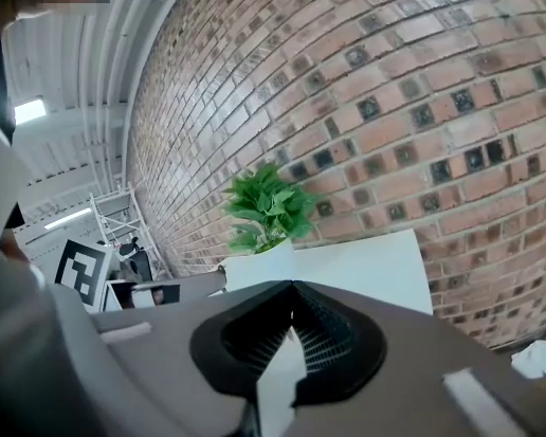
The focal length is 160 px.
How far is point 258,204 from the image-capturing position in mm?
353

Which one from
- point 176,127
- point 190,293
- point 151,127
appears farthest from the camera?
point 151,127

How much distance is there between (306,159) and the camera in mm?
386

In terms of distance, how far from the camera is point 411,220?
0.946 feet

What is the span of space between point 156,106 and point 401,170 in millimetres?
1320

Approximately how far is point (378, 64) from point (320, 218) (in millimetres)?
400

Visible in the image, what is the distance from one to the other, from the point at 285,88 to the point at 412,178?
14.81 inches

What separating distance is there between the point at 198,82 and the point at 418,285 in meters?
0.907

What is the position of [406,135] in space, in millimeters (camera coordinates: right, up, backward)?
(266, 164, -232)

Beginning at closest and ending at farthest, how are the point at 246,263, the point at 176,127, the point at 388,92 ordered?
1. the point at 388,92
2. the point at 246,263
3. the point at 176,127

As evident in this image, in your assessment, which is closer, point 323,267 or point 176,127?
point 323,267

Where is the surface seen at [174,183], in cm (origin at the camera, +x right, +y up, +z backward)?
(-62.3, 20.7, -92.8)

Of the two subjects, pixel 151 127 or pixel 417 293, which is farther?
pixel 151 127

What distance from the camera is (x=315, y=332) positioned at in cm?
8.0

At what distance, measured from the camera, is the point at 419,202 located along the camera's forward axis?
26.4 centimetres

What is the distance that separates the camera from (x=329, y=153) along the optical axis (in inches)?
13.62

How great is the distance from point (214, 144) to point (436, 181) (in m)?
0.695

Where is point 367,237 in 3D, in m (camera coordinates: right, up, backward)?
(0.241, -0.053, -0.370)

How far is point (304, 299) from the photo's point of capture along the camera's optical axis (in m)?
0.092

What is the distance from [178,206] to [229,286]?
29.50 inches

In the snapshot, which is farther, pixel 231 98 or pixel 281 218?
pixel 231 98

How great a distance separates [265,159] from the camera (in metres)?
0.462

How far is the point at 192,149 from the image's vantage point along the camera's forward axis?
2.226 ft
